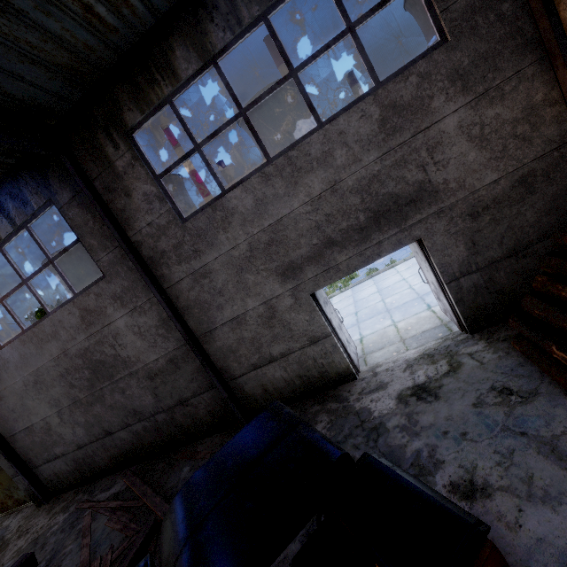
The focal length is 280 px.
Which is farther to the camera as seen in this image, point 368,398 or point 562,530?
point 368,398

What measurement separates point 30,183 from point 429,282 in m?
9.28

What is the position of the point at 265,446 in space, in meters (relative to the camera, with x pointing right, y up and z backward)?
(-0.13, -1.14, -1.98)

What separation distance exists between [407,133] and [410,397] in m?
4.56

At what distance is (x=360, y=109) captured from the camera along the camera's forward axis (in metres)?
4.86

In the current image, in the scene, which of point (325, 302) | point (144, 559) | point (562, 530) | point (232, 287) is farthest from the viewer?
point (325, 302)

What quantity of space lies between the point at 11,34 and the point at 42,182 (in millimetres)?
2928

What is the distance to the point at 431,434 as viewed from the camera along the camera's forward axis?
4121 mm

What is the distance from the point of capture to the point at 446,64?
177 inches

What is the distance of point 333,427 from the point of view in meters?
5.32

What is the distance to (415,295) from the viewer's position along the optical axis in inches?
343

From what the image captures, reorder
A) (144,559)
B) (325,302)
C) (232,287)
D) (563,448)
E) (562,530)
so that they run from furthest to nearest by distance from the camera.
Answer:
(325,302)
(232,287)
(563,448)
(562,530)
(144,559)

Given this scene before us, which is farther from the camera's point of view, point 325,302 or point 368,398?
point 325,302

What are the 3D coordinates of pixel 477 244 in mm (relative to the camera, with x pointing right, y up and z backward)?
(3491, 711, -5113)

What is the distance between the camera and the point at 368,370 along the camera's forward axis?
634 centimetres

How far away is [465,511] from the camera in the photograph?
6.74ft

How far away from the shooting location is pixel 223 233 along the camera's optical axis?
5.89m

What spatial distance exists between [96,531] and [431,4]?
12027 mm

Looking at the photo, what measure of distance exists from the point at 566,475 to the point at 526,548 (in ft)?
2.88

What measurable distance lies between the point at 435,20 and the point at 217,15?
356cm

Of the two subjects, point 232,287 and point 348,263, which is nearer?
point 348,263

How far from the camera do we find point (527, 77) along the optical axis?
14.3ft

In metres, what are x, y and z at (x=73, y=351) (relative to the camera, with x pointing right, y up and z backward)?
(-5.53, -1.79, -7.48)
